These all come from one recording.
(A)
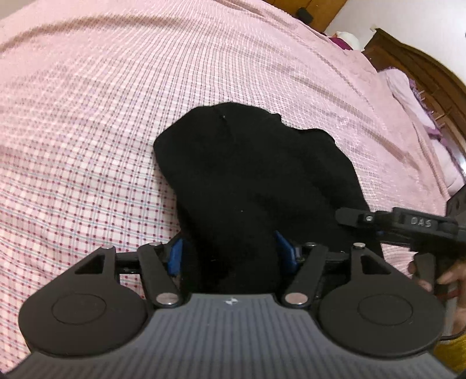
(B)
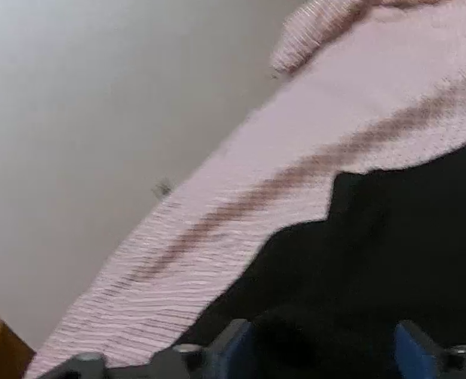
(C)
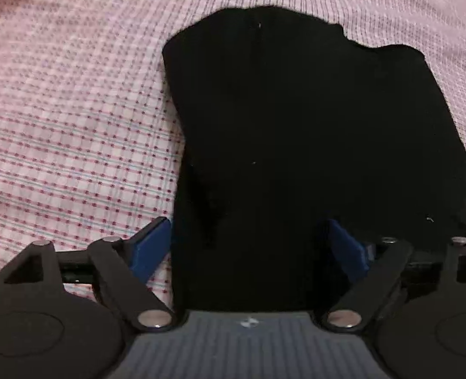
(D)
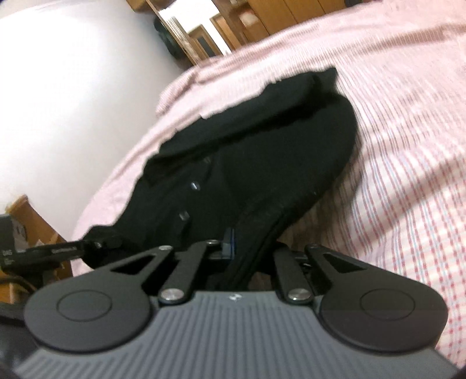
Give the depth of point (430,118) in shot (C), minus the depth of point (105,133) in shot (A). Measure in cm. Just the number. 6.1
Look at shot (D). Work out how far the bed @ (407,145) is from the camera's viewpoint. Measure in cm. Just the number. 15.2
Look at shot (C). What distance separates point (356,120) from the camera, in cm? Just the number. 21.9
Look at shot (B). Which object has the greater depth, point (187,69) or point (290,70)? point (187,69)
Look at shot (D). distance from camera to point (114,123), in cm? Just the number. 204.4
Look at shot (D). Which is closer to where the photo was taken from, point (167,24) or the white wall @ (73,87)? white wall @ (73,87)
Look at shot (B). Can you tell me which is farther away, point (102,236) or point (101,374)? point (102,236)
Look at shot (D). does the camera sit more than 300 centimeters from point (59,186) nope
